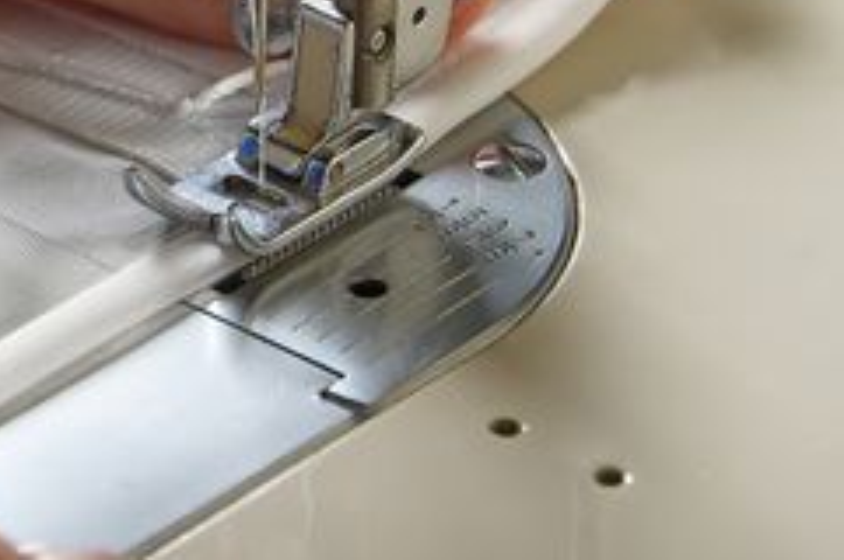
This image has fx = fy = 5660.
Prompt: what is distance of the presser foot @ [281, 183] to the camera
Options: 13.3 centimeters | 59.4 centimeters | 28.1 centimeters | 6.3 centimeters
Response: 59.4 centimeters

